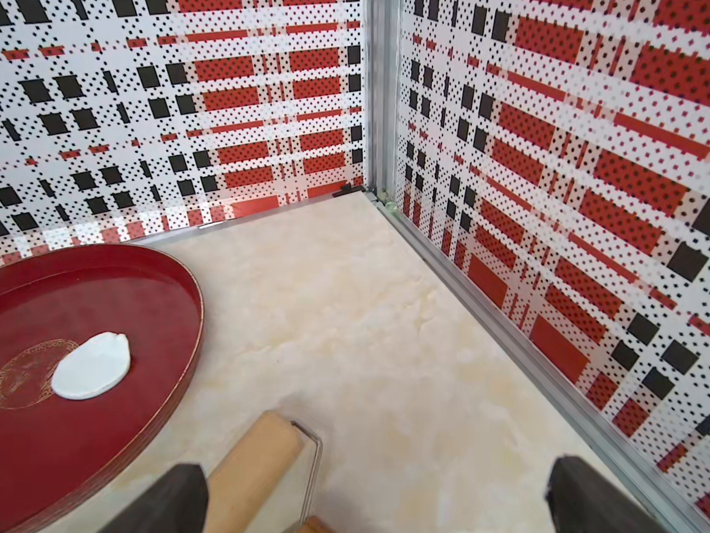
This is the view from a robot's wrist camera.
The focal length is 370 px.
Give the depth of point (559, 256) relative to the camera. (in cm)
35.8 cm.

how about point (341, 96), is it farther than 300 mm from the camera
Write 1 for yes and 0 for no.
1

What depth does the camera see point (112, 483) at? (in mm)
281 mm.

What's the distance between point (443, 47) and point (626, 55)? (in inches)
8.6 in.

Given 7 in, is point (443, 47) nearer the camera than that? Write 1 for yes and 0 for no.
0

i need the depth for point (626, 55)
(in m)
0.260 m.

